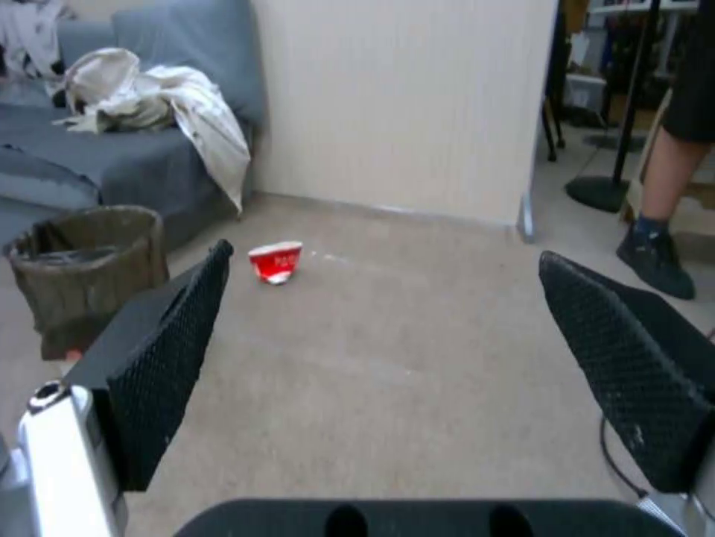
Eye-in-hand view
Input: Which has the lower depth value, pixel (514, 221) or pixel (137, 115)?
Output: pixel (137, 115)
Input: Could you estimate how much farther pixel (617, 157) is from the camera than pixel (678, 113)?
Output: 0.72 m
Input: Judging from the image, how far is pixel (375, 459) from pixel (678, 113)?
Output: 1.07 m
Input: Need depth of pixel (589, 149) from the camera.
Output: 2.50 m
